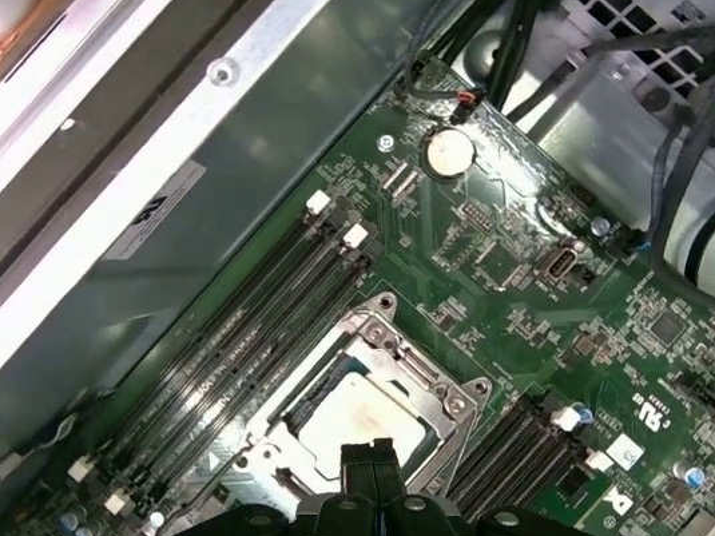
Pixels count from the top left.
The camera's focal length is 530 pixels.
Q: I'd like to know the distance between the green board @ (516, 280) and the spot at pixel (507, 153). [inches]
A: About 2 inches
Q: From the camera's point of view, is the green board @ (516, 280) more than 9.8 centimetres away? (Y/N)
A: Y
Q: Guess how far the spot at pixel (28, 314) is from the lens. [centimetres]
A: About 8 centimetres
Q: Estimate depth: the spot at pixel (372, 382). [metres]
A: About 0.23 metres
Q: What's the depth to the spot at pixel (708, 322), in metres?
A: About 0.24 metres
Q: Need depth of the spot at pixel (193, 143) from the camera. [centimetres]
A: About 8 centimetres
